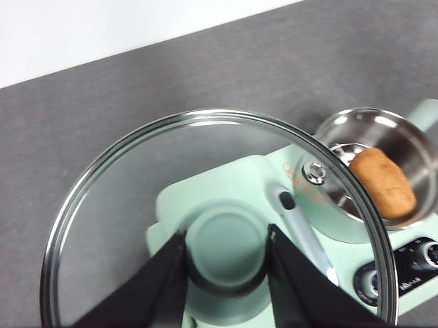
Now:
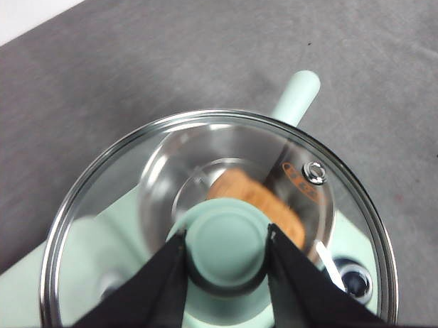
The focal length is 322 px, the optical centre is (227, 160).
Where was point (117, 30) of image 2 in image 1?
[281, 41]
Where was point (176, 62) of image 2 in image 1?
[320, 74]
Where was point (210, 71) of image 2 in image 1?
[344, 86]
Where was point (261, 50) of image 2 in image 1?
[387, 81]
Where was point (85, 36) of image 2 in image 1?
[257, 40]
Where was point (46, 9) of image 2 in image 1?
[236, 15]
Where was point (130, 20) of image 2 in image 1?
[291, 36]
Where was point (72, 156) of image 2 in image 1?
hidden
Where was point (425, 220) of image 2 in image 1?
out of view
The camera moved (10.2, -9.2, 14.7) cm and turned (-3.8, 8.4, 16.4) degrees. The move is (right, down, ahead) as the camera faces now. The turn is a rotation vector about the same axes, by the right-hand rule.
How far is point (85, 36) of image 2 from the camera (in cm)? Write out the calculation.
In image 1: (257, 40)
Lens distortion: small
Corrected for the turn = (257, 40) rotated by (3.8, -8.4, -16.4) degrees = (171, 18)
Disparity in x = 171 - 85 = 86 px
Pixels from centre = 171 - 227 = -56 px
Depth = (focal length × move right - pixels from centre × move ahead) / disparity = (322 × 10.2 - (-56) × 14.7) / 86 = (3284.4 - (-823.2)) / 86 = 4107.6 / 86 = 47.8 cm
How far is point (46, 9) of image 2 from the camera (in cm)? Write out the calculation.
In image 1: (236, 15)
Lens distortion: small
Corrected for the turn = (236, 15) rotated by (3.8, -8.4, -16.4) degrees = (142, -3)
Disparity in x = 142 - 46 = 96 px
Pixels from centre = 142 - 227 = -85 px
Depth = (focal length × move right - pixels from centre × move ahead) / disparity = (322 × 10.2 - (-85) × 14.7) / 96 = (3284.4 - (-1249.5)) / 96 = 4533.9 / 96 = 47.2 cm
